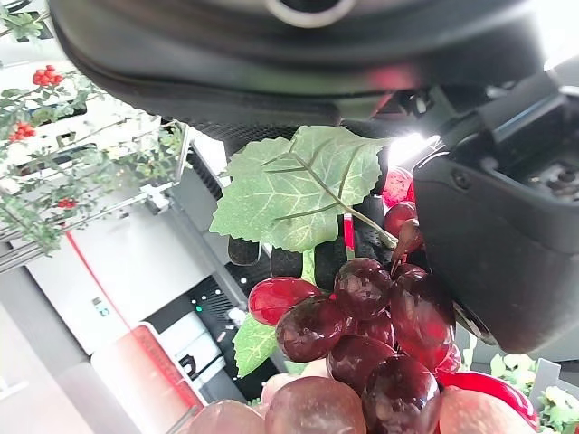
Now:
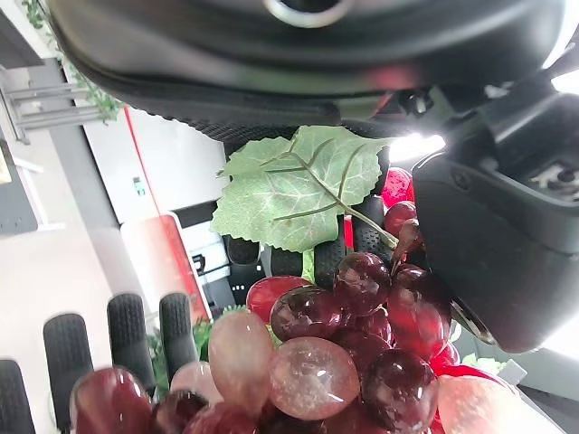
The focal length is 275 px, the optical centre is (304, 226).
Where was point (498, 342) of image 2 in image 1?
on the gripper
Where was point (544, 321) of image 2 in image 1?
on the gripper
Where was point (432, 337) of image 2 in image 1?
moved
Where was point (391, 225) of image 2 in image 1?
on the gripper
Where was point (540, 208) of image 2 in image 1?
on the gripper
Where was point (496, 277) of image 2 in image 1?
on the gripper
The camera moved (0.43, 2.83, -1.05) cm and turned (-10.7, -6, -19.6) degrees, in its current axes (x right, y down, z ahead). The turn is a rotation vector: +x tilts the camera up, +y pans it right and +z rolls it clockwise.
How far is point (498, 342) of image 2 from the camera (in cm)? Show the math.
Same point in image 1: it moves with the camera, so can't triangulate
Estimated depth ≈ 7.8 cm
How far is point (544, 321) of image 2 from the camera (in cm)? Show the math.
Same point in image 1: it moves with the camera, so can't triangulate
Estimated depth ≈ 6.6 cm
